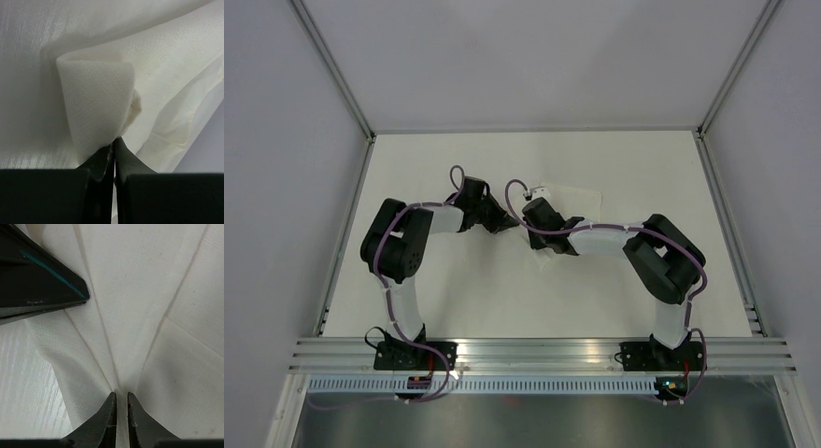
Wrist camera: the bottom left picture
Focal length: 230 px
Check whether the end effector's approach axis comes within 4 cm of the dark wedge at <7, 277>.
No

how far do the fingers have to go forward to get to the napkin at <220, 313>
Still 33 mm.

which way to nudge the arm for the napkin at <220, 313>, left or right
From what I can see, right.

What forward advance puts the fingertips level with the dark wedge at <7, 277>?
Approximately 21 mm.

